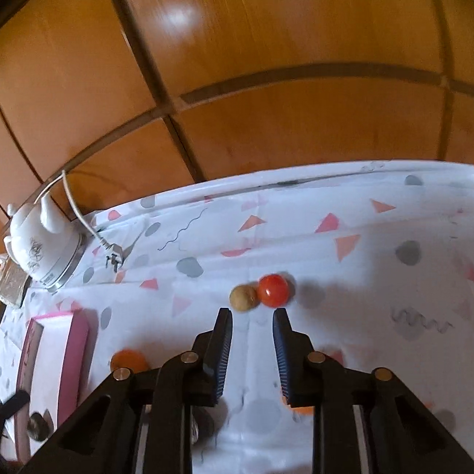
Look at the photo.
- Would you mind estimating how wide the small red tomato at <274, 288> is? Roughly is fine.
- Best guess: 3 centimeters.
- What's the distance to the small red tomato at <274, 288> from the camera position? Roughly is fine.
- Depth: 19 centimeters.
